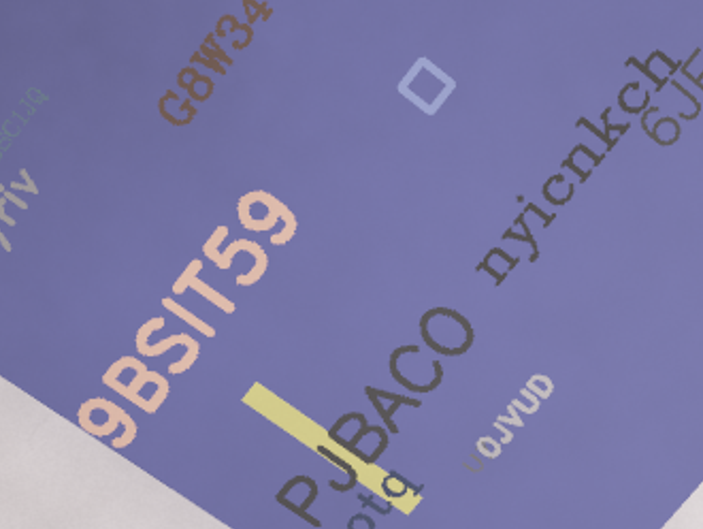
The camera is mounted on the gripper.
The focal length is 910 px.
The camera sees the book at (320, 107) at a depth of seven inches.
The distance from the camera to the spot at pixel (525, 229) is seven inches.
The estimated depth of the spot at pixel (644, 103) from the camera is seven inches.
